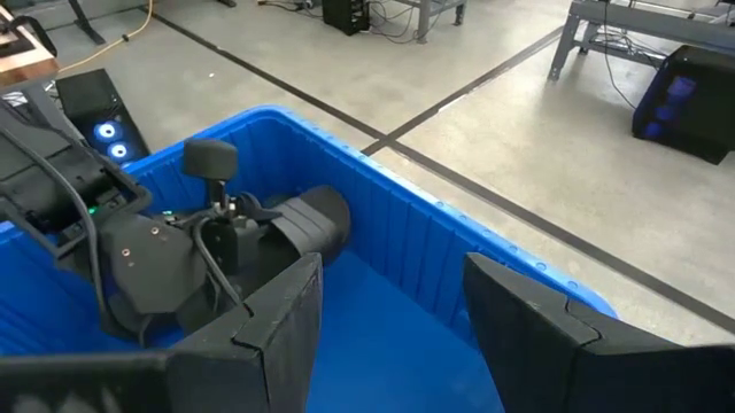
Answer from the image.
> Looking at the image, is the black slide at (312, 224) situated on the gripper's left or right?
Left.
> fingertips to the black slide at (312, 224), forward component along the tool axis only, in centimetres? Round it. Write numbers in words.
Thirty-five centimetres.
